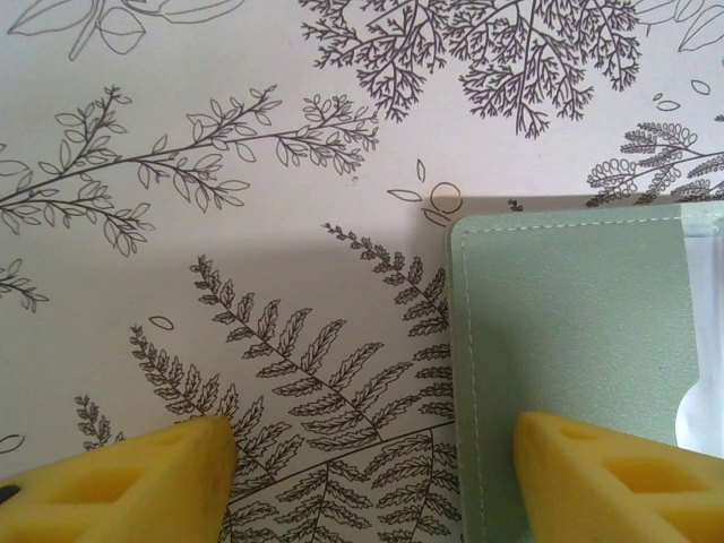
Work out how far the spot at (259, 499) is from the camera's viewpoint.
95mm
What's the length of the vector from the spot at (26, 318) to the spot at (46, 420)?
22mm
Tell me the distance from the camera to the spot at (46, 420).
90mm
Is it more than 200mm from the camera to the spot at (294, 190)? Return a boolean.
false
does the spot at (491, 294) exceed 70mm in distance from the camera
Return a boolean.
true
What's the z-distance of the spot at (194, 261) from the camera?
94mm
What distance is the spot at (26, 318) from the camera at?
90mm
